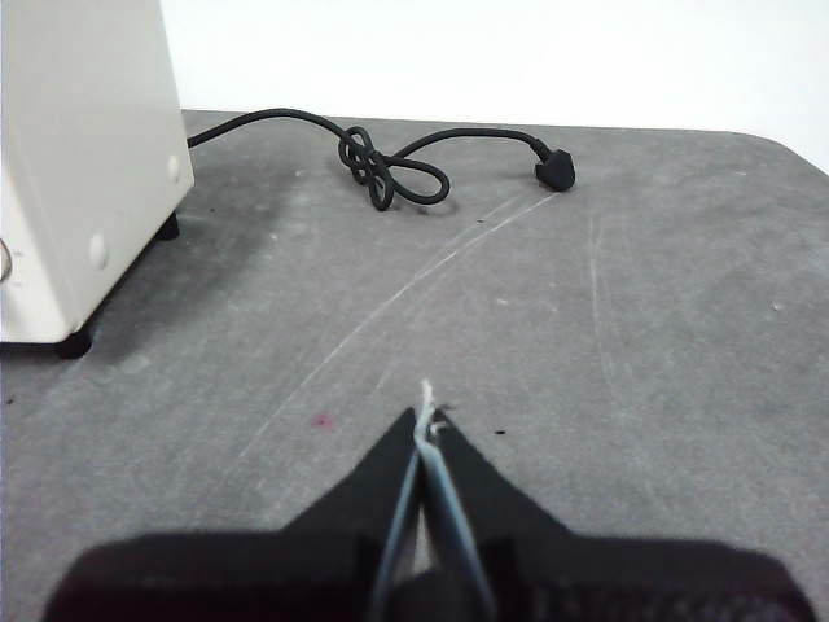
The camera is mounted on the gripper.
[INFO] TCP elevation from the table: 11.0cm
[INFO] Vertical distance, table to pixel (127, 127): 10.0cm
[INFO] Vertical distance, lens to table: 20.5cm
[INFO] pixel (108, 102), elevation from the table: 11.9cm
